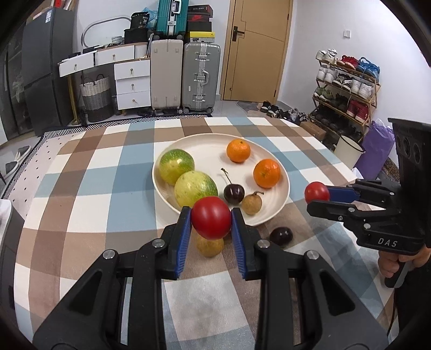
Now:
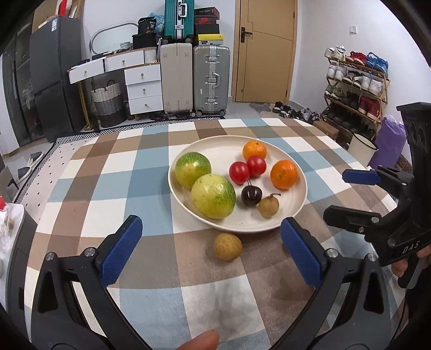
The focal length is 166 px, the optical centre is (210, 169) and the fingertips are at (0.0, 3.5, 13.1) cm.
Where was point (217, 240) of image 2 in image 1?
[198, 237]
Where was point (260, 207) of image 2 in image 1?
[243, 204]
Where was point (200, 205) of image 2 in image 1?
[183, 201]
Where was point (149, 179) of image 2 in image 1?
[134, 174]
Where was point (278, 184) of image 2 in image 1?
[261, 182]
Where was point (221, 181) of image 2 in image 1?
[203, 178]
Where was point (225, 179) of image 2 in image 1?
[207, 177]
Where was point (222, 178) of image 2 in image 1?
[204, 175]
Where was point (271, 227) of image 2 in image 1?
[252, 224]
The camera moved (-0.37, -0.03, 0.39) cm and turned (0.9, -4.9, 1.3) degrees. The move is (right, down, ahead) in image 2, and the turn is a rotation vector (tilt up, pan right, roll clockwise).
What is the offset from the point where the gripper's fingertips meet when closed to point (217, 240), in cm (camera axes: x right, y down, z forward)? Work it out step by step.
In image 1: (198, 237)
Lens distortion: small
With the camera's turn undone = (198, 237) rotated by (-0.9, 4.9, -1.3) degrees = (214, 240)
Disparity in x = 214 - 217 = -3 px, too small to triangulate
Depth by eye ~ 17.2 cm
Right of the camera ~ 0.7 cm
Down from the camera ~ 8.0 cm
From the fingertips = (right, down, depth) - fingertips = (0.7, 8.0, 17.2) - (0.0, 3.5, 13.1) = (0.7, 4.5, 4.1) cm
Between the fingers? no
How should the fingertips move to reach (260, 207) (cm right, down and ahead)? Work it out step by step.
In image 1: (243, 204)
Lens distortion: small
With the camera's turn undone = (243, 204) rotated by (-0.9, 4.9, -1.3) degrees = (259, 207)
Disparity in x = 259 - 260 = -1 px, too small to triangulate
Depth by eye ~ 21.5 cm
Right of the camera ~ 6.7 cm
Down from the camera ~ 5.2 cm
From the fingertips = (right, down, depth) - fingertips = (6.7, 5.2, 21.5) - (0.0, 3.5, 13.1) = (6.7, 1.7, 8.4) cm
Between the fingers? no
